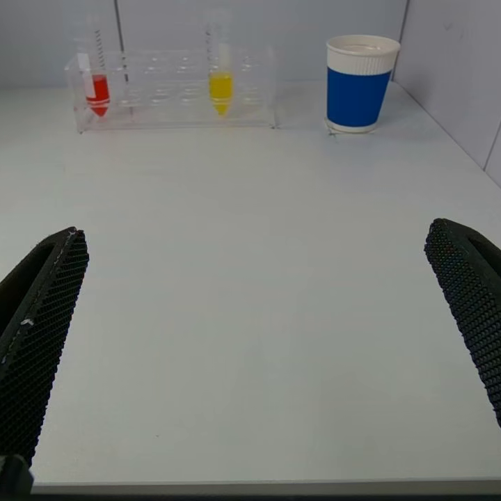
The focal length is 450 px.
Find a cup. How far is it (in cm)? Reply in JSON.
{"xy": [362, 54], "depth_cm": 45.9}
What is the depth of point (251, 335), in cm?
28.6
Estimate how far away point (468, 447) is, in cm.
22.4
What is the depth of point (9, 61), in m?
0.662
